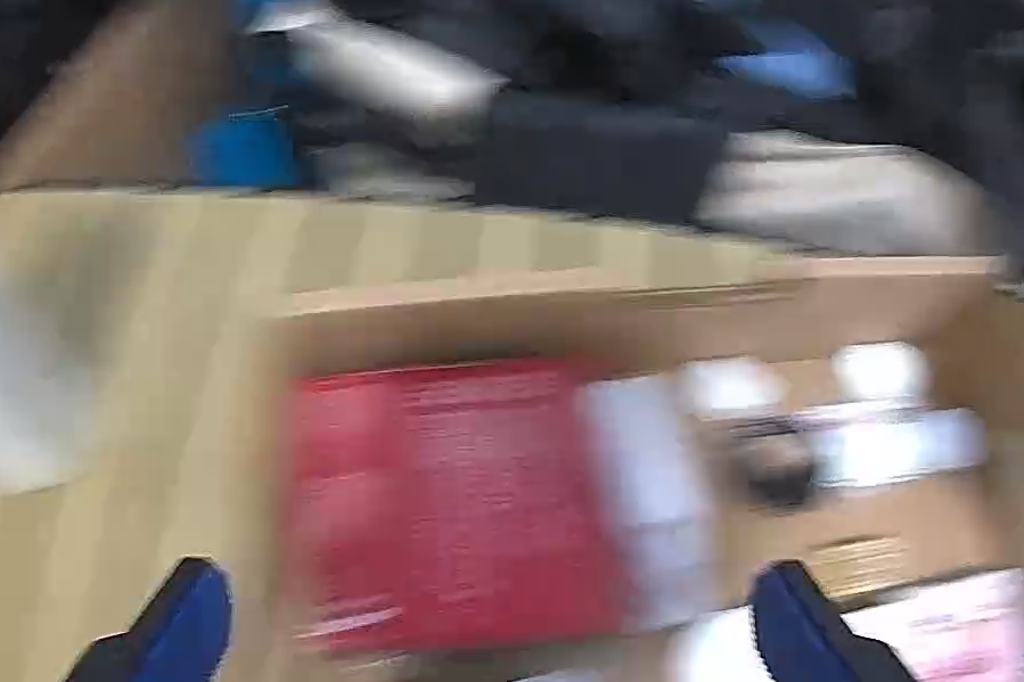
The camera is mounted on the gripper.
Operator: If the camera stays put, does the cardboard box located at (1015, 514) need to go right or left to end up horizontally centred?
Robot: Left.
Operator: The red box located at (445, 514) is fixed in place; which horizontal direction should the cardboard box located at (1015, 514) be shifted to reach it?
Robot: Left.
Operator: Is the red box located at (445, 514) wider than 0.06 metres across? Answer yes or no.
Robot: Yes.
